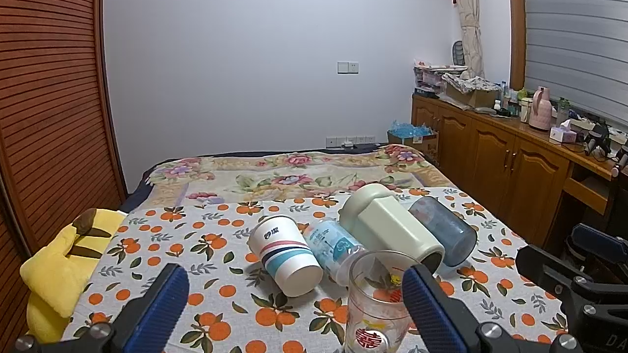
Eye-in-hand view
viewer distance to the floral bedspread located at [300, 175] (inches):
52.9
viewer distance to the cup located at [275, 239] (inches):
13.7
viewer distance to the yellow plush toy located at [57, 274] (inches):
16.5
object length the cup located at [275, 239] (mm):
102
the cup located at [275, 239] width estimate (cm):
5.6
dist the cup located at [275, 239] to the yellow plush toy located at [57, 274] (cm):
44.5
